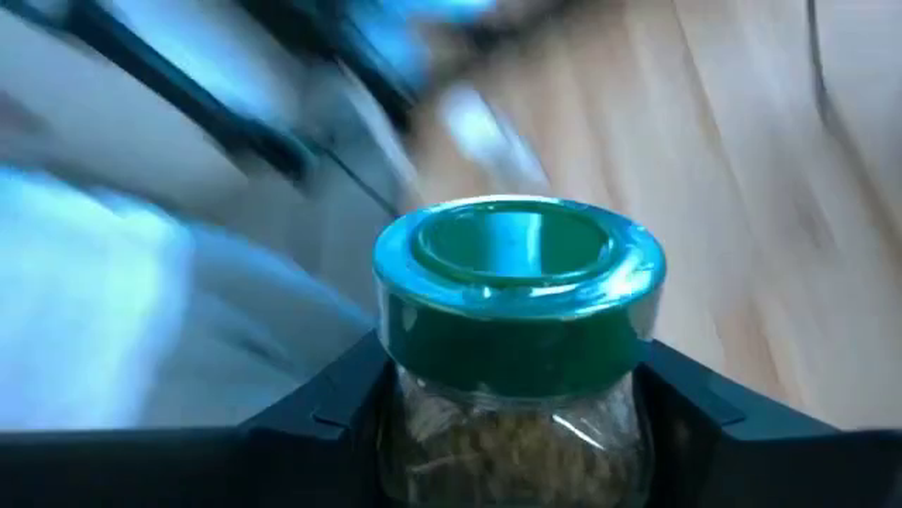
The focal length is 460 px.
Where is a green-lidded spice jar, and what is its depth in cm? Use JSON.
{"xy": [496, 392], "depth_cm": 6.5}
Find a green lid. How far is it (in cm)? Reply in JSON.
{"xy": [527, 304], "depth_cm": 6.3}
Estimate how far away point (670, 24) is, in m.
0.458
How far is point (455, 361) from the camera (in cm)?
6.4
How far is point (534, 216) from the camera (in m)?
0.093
